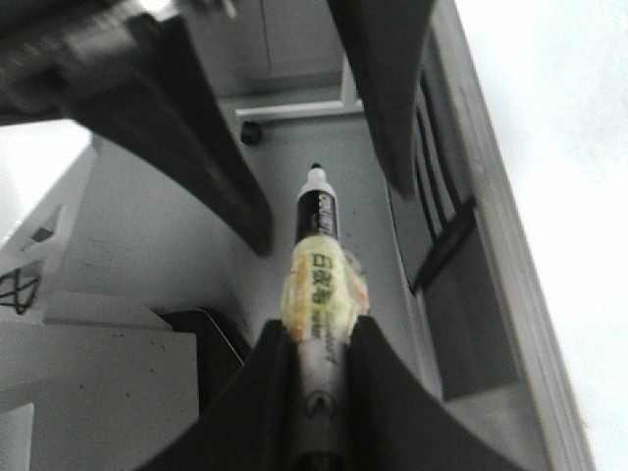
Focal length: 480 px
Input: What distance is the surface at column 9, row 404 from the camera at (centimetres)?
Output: 42.9cm.
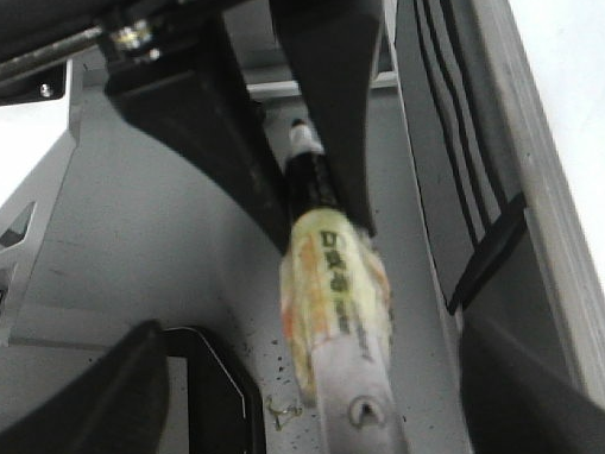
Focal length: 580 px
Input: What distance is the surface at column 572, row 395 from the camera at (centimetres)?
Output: 7.7cm.
